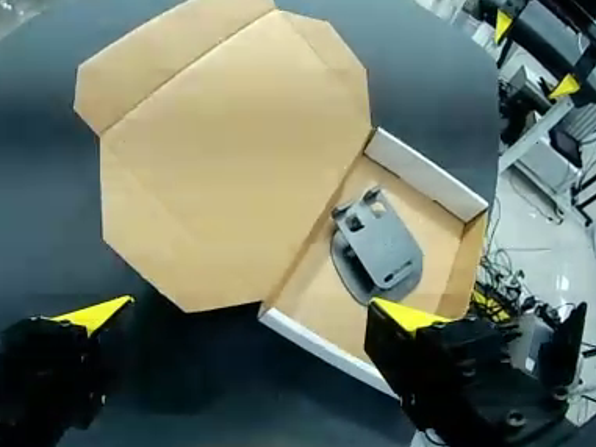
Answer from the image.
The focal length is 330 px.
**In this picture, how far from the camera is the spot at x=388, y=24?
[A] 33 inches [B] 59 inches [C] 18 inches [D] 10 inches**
[C]

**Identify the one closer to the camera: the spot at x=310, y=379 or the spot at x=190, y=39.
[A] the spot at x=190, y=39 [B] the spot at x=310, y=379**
[A]

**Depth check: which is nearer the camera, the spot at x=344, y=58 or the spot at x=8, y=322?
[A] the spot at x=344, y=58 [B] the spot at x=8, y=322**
[B]

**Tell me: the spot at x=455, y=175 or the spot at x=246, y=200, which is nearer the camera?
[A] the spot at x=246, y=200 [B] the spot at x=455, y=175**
[A]

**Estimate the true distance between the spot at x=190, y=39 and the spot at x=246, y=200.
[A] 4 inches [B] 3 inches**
[A]

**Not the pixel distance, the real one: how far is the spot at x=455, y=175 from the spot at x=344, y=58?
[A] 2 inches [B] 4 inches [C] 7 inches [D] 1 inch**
[C]

